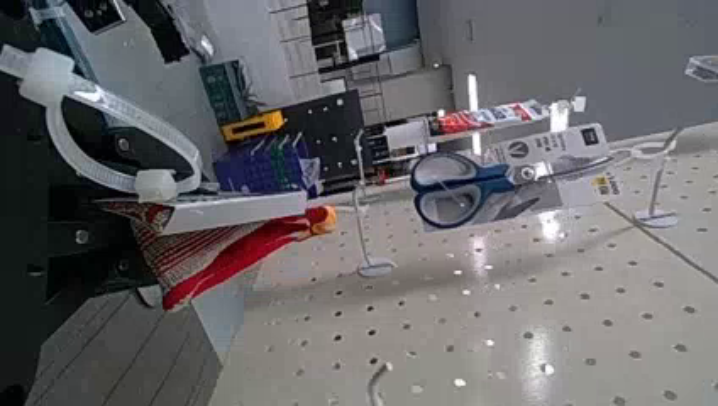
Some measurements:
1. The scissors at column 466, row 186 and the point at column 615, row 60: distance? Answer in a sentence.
From the scissors at column 466, row 186 to the point at column 615, row 60 it is 2.59 meters.
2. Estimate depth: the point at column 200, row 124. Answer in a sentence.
By my estimate, the point at column 200, row 124 is 2.57 meters from the camera.
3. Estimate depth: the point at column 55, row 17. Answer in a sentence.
In this image, the depth of the point at column 55, row 17 is roughly 0.20 meters.
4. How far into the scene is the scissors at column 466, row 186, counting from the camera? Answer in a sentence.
The distance from the camera to the scissors at column 466, row 186 comes out to 0.32 meters.
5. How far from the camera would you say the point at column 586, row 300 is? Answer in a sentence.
The estimated depth of the point at column 586, row 300 from the camera is 0.29 meters.
